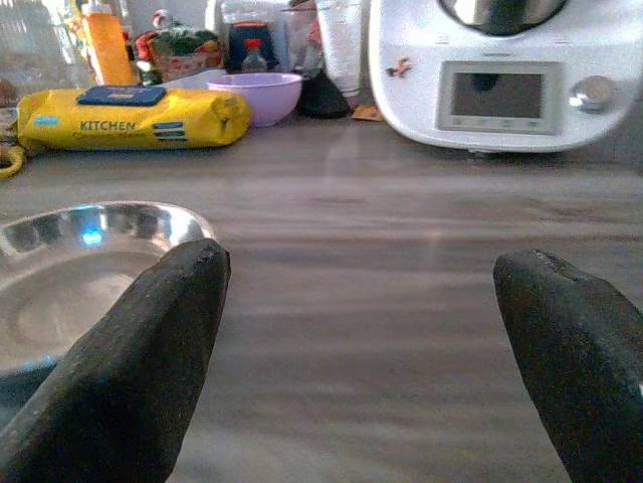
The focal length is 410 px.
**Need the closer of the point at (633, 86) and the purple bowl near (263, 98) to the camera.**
From the camera's viewpoint, the closer of the point at (633, 86) and the purple bowl near (263, 98) is the point at (633, 86).

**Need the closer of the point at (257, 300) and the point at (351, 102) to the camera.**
From the camera's viewpoint, the closer of the point at (257, 300) and the point at (351, 102) is the point at (257, 300).

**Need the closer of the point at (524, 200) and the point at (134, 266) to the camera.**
From the camera's viewpoint, the closer of the point at (524, 200) and the point at (134, 266) is the point at (134, 266).

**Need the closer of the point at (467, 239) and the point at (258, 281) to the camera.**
From the camera's viewpoint, the closer of the point at (467, 239) and the point at (258, 281) is the point at (258, 281).

